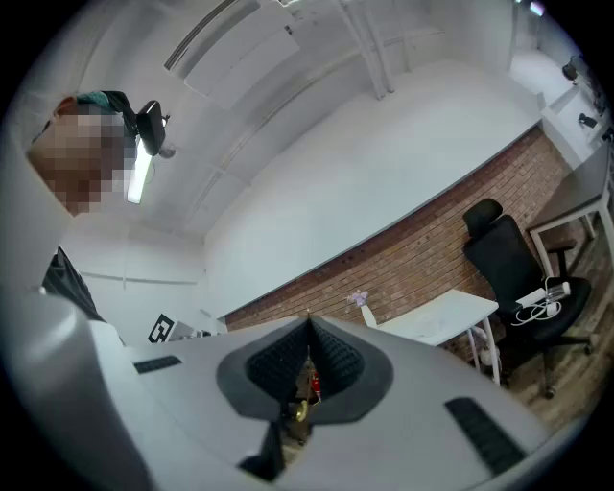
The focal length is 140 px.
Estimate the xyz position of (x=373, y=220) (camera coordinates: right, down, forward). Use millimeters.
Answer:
(550, -218, 1141)

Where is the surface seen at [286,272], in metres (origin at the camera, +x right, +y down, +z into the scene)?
(-0.230, 0.285, 1.515)

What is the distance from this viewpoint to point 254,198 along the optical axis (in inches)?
80.72

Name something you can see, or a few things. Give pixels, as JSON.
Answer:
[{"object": "spoon", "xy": [303, 413]}]

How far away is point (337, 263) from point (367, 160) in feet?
3.50

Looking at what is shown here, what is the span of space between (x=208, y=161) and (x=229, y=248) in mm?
1391

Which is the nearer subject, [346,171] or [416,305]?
[416,305]

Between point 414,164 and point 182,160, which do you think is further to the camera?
point 182,160

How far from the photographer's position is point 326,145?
1.54 m

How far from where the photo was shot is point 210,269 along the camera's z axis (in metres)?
2.46

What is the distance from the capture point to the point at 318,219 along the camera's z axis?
1.41 meters

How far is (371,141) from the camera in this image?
1248mm

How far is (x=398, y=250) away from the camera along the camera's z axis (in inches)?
44.43

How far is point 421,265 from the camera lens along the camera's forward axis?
1.01 m

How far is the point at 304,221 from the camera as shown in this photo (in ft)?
4.93

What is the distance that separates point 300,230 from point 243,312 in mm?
1574

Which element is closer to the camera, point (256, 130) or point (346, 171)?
point (346, 171)

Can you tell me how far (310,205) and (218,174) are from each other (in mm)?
1639
